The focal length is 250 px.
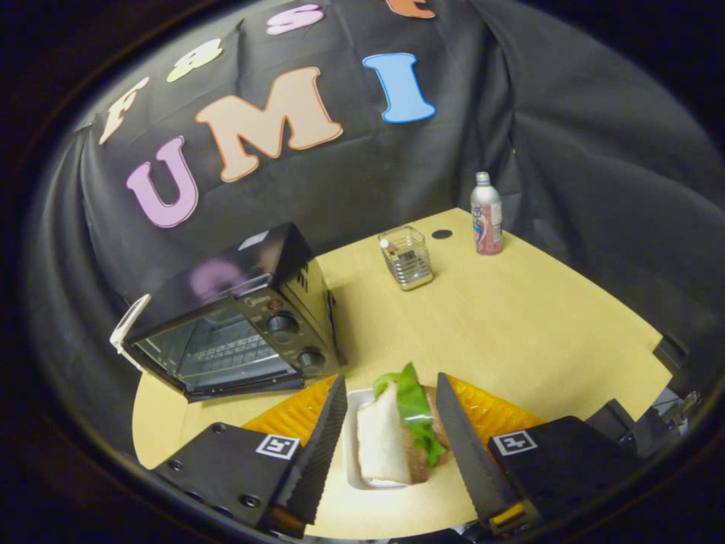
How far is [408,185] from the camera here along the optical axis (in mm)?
683

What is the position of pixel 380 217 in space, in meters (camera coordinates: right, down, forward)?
(0.051, -0.187, 0.731)

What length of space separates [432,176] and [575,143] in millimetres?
481

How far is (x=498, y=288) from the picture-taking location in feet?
1.275

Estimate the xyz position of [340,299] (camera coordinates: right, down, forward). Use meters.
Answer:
(-0.045, 0.065, 0.506)

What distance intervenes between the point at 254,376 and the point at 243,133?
0.666m

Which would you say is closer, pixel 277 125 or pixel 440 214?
pixel 277 125

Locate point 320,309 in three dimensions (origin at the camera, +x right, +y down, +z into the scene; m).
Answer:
(-0.061, 0.060, 0.347)

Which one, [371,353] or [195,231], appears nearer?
[371,353]

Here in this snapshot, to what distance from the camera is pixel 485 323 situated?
331 millimetres

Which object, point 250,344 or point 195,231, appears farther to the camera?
point 195,231

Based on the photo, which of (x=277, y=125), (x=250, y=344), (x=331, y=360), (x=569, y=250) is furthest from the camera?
(x=569, y=250)

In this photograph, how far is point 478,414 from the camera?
0.080 m

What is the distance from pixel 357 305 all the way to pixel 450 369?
234 mm

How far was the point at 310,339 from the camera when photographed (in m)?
0.286

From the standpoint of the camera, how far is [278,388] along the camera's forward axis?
12.21 inches

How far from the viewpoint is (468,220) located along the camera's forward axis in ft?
2.206

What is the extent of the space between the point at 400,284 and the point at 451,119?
0.591 meters

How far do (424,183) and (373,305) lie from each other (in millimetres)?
468

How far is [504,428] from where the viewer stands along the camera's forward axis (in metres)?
0.065

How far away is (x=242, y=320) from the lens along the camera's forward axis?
1.536ft

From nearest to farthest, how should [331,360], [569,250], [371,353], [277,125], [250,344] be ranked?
[331,360]
[371,353]
[250,344]
[277,125]
[569,250]

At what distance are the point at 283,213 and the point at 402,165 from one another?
377 mm
